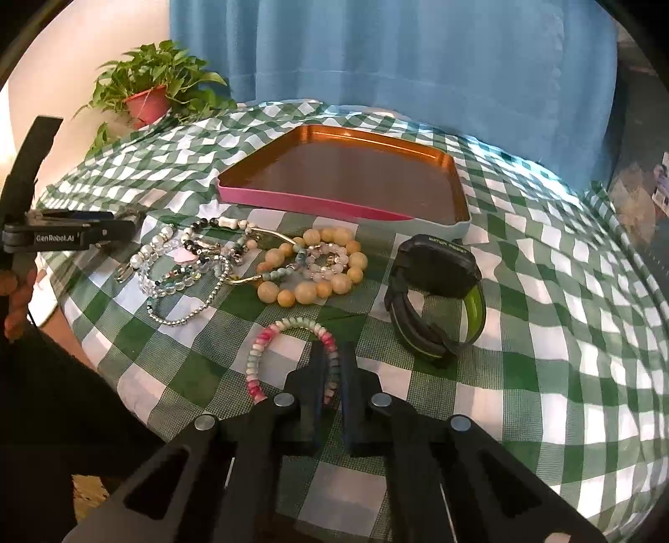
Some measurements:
Has the spot at <197, 244> got more than 110 millimetres of space between it and the camera?
Answer: Yes.
the depth at the spot at <252, 472> (millimetres)? Number only.
Answer: 46
camera to the spot at <518, 277> distance pls
I need it in millimetres. Number only.
Answer: 173
